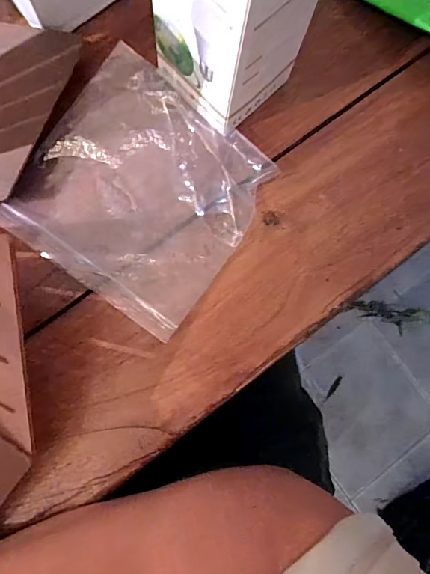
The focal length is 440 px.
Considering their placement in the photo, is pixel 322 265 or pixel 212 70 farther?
pixel 322 265

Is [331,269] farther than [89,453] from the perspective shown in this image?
Yes

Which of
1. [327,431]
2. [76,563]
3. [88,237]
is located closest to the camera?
[76,563]

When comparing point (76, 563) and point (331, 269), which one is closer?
point (76, 563)

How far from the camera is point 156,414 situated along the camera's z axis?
0.27 meters

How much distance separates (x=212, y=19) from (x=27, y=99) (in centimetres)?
12.9

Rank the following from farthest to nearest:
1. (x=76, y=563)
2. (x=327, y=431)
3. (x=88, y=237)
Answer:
(x=327, y=431) → (x=88, y=237) → (x=76, y=563)

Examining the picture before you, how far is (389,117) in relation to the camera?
321 mm

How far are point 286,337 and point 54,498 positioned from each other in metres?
0.17

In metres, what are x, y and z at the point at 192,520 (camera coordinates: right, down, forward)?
(-0.013, 0.130, 0.241)

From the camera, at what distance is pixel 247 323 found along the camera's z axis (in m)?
0.29

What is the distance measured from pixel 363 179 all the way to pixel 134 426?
228 millimetres

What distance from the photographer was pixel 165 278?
286mm

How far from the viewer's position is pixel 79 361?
27.7 centimetres

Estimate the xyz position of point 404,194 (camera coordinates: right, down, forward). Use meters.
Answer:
(0.133, -0.065, 0.310)

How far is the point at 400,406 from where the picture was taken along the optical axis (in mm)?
991

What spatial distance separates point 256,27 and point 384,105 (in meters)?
0.15

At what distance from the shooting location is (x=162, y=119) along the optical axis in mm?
293

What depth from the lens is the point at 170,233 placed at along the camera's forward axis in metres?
0.29

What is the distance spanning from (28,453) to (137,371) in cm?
8.3

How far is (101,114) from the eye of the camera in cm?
29.7

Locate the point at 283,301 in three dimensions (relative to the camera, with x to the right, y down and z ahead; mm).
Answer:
(46, 10, 293)

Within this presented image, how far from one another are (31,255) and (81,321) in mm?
55
